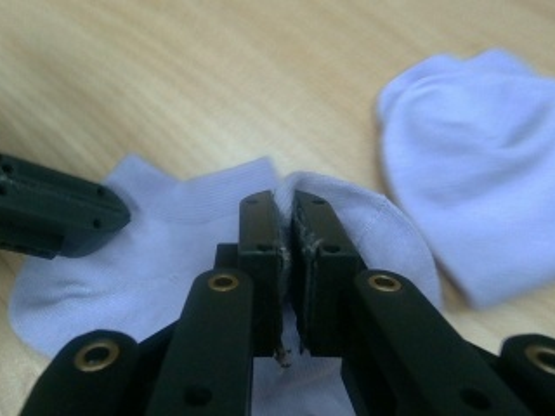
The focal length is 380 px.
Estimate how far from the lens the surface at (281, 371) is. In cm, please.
Its depth is about 9.1 cm.

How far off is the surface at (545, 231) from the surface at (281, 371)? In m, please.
Roughly 0.097 m in a straight line.

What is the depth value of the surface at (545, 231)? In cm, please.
That's 12.7 cm.

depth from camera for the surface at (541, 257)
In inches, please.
The surface at (541, 257) sits about 4.9 in away.

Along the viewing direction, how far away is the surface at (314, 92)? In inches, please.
Looks like 6.6 in.

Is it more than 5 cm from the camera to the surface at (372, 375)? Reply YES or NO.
YES

